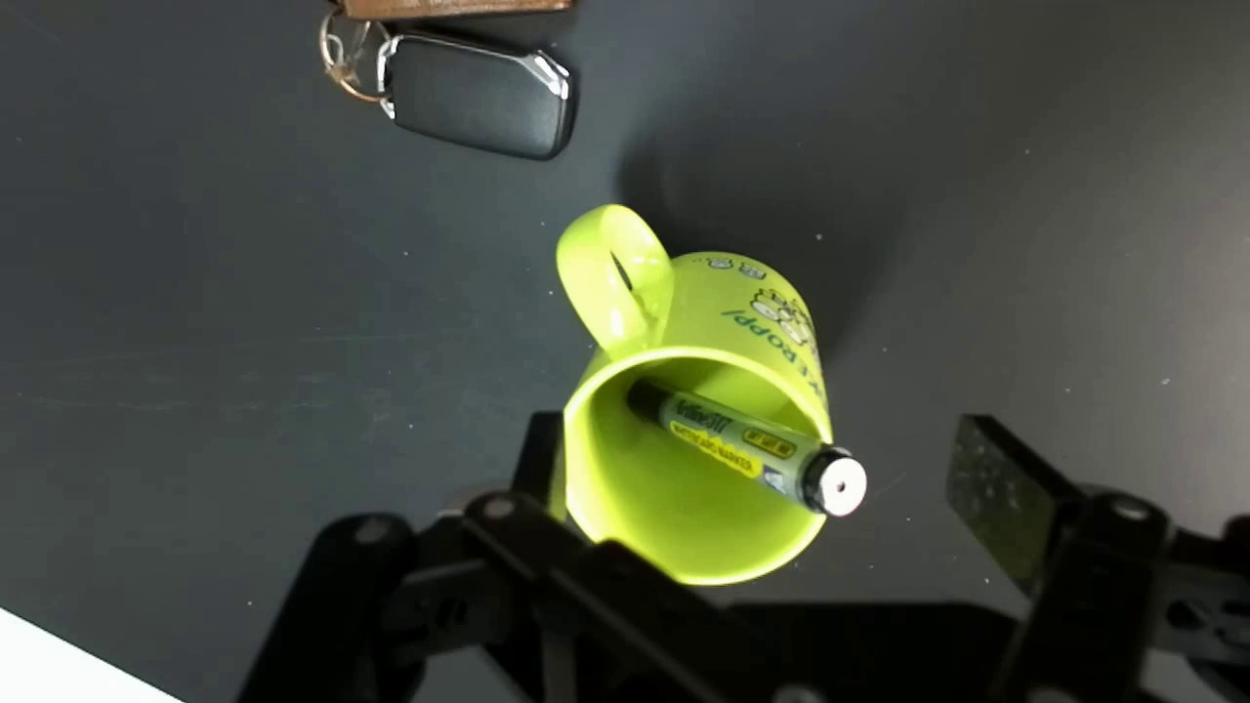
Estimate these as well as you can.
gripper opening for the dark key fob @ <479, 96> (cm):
4
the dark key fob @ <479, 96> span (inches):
3
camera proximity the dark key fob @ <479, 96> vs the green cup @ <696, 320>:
green cup
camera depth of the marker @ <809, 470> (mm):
189
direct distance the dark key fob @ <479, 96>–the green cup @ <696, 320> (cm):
12
